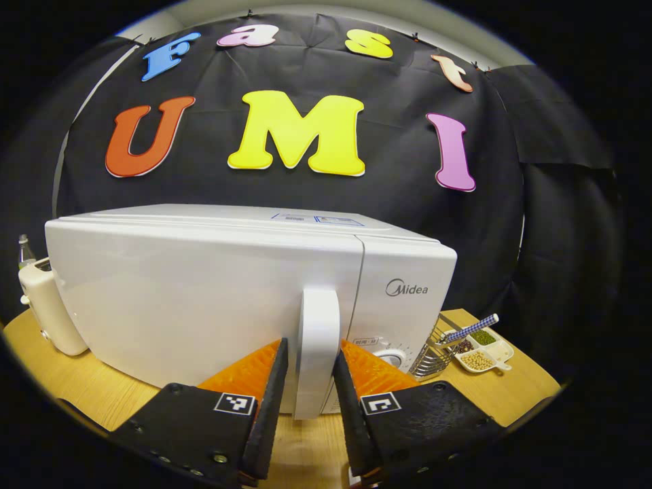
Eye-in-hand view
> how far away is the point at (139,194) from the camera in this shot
Around 41.0 cm.
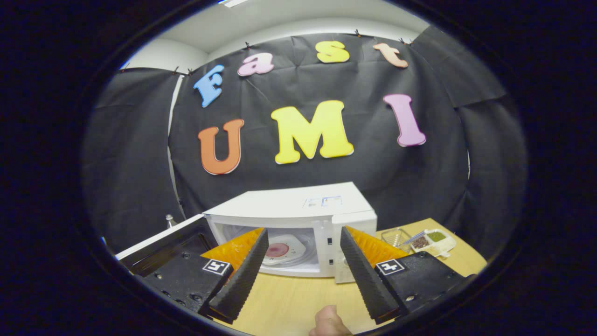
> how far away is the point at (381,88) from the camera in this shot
Around 54.5 cm.
